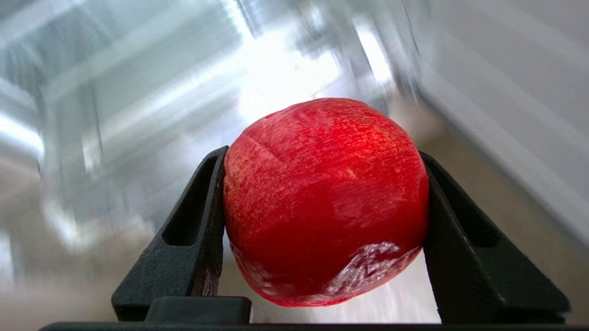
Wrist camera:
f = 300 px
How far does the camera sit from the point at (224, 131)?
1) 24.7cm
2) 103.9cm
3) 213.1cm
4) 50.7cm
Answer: 4)
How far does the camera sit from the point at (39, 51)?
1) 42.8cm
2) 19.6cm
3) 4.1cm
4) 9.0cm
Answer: 1)
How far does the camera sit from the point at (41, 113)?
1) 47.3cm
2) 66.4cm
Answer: 1)
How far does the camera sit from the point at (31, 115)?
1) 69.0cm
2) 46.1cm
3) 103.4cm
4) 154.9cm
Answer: 2)
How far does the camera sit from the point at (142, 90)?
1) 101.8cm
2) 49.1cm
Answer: 2)
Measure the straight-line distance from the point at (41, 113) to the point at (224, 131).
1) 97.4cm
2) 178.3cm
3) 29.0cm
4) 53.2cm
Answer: 3)
